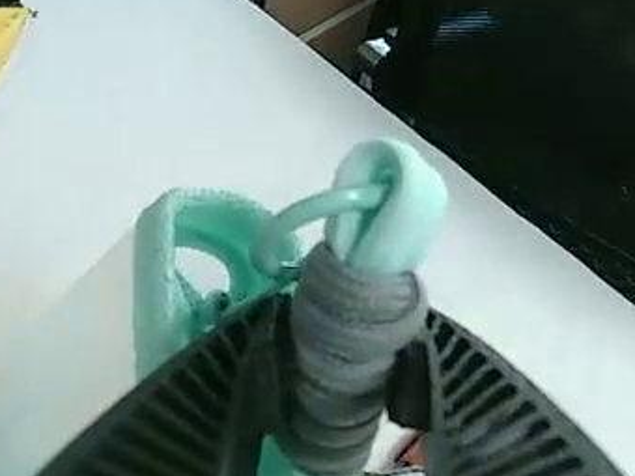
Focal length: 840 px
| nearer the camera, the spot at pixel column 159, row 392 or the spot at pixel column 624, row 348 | the spot at pixel column 159, row 392 |
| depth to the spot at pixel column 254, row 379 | 117 mm |
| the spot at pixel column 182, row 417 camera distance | 107 mm |
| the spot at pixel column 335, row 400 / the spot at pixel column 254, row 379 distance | 16 mm |
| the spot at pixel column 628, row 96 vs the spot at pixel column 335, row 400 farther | the spot at pixel column 628, row 96 |
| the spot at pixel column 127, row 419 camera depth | 106 mm |
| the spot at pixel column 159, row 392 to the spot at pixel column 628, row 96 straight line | 616 mm |
